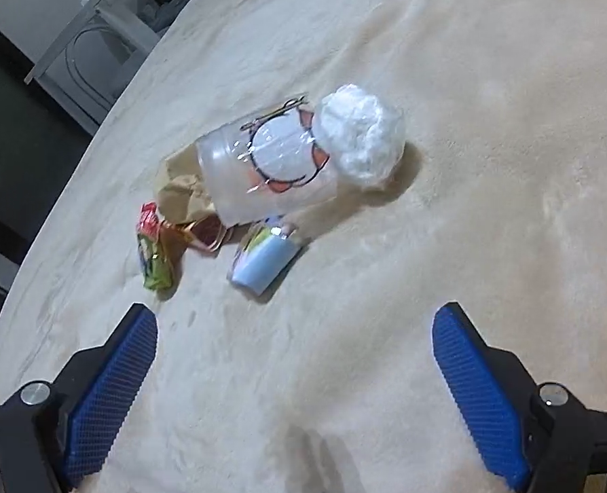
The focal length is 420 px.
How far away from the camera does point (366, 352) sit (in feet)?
0.639

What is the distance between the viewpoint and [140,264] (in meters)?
0.330

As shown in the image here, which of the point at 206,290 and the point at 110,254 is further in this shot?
the point at 110,254

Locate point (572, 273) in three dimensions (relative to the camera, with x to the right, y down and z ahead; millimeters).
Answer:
(116, 15, 153)

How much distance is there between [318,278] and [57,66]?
1549mm

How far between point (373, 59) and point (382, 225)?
167 millimetres

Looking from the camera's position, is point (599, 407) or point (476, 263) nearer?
point (599, 407)

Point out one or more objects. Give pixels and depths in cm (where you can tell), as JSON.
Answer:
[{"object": "crumpled white wad", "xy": [362, 135], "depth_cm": 22.2}, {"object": "pale blue packet", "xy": [263, 264], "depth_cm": 24.6}, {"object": "clear plastic cup", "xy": [265, 174]}]

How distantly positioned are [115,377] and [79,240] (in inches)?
18.78

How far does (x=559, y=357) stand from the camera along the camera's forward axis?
141 millimetres

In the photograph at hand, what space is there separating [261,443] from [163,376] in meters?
0.105

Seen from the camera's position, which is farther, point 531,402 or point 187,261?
point 187,261

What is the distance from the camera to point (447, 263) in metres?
0.196

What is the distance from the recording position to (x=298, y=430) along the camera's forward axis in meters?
0.195

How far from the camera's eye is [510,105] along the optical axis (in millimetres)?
215

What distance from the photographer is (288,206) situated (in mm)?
242

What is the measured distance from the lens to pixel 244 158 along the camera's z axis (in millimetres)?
226

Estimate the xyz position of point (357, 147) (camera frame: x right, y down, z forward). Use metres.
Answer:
(0.030, -0.054, 0.224)
